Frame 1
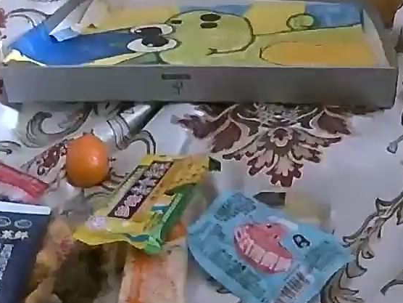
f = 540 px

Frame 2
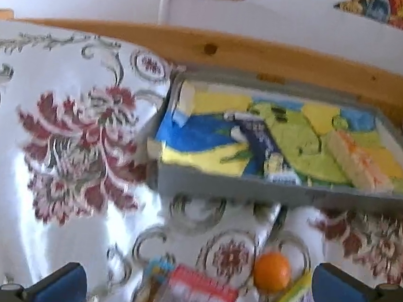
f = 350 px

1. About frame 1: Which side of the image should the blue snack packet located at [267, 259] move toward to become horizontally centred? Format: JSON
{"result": "left"}
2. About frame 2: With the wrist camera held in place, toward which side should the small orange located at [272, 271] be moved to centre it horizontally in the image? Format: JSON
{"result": "left"}
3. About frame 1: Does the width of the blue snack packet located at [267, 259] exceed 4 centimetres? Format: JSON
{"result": true}
